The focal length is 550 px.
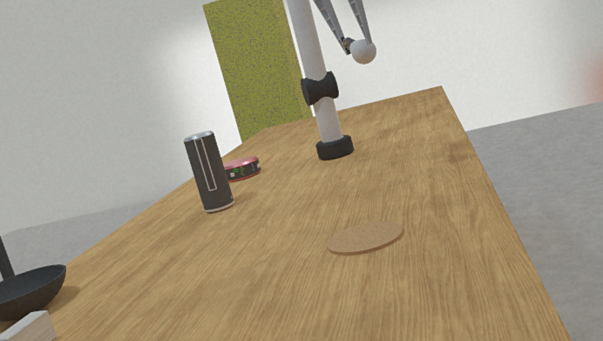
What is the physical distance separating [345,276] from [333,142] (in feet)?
1.92

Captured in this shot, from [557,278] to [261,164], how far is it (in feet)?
4.65

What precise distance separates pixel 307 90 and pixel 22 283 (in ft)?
1.98

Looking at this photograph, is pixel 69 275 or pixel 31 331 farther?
pixel 69 275

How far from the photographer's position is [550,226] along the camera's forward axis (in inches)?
102.42

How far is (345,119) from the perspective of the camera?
1.64m

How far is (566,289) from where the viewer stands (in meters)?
2.03

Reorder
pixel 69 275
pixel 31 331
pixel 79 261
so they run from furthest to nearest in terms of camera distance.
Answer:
1. pixel 79 261
2. pixel 69 275
3. pixel 31 331

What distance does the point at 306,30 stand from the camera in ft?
3.49

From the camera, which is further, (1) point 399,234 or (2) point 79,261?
(2) point 79,261

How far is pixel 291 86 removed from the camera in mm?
2346

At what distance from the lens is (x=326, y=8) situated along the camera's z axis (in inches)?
31.63

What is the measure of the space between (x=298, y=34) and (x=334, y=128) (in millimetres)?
198

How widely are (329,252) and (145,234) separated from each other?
420 mm

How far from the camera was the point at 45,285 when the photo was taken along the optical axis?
2.143ft

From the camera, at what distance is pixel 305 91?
1.10 m

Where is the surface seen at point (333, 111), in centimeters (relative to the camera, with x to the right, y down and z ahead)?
(6.4, -11.9, 110.7)

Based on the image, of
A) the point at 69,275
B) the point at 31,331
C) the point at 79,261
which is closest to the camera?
the point at 31,331

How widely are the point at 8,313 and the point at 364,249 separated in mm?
420

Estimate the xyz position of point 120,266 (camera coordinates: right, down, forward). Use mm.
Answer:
(-253, 134, 770)

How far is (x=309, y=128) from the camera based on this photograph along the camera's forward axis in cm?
166.6

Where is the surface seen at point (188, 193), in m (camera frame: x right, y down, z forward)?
(-0.239, 0.048, 1.169)
